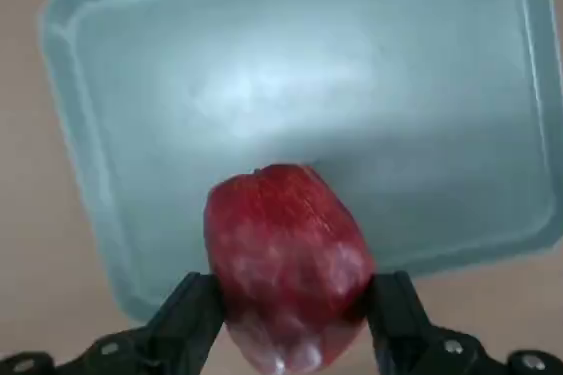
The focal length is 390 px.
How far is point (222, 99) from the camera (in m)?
0.278
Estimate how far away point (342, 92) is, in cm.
28.0
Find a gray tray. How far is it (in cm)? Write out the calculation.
Location: (330, 68)
Opposite edges: (73, 160), (561, 66)
Size in the image = √((561 - 73)² + (160 - 66)²) = 497 px
Real size ≈ 36.3 cm
Depth = focal length · real size / size in the image = 390 · 36.3 / 497 = 28.5 cm
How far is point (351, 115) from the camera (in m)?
0.282
